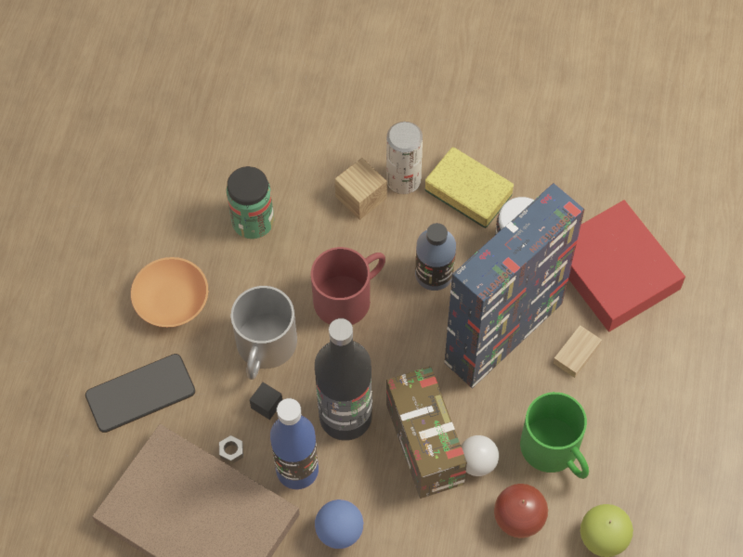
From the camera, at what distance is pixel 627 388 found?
231.4cm

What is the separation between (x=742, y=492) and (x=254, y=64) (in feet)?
3.304

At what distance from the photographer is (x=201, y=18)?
2603 mm

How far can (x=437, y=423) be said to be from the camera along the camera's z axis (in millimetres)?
2191

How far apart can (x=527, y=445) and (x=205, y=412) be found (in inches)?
18.27

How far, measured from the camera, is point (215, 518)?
2198 mm

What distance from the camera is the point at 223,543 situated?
2182 mm

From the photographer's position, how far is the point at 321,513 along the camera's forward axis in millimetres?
2175

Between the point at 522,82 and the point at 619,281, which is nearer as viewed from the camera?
the point at 619,281

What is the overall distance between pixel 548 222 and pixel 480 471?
14.56 inches

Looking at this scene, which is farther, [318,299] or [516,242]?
[318,299]

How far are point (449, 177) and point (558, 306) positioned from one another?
25.8cm

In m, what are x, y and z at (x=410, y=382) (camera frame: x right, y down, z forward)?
(0.055, 0.145, 2.218)

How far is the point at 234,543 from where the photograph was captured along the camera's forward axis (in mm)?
2182

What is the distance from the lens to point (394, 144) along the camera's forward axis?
2341 millimetres

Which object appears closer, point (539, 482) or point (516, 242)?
point (516, 242)

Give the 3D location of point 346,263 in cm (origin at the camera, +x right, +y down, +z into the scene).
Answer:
(-3.6, -2.3, 235.1)
